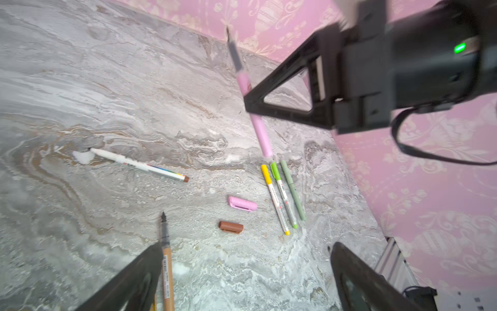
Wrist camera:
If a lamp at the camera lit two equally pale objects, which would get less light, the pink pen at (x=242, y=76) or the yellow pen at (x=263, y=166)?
The yellow pen.
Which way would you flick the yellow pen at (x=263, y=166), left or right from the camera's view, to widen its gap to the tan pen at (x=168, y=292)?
Right.
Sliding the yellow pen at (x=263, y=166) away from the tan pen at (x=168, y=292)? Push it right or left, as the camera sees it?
Right.
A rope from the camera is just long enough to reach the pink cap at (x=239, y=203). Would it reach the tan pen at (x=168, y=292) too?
Yes.
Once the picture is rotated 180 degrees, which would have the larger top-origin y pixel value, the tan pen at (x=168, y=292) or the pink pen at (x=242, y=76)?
The pink pen.
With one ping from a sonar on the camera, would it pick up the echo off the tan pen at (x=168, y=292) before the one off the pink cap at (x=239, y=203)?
Yes.
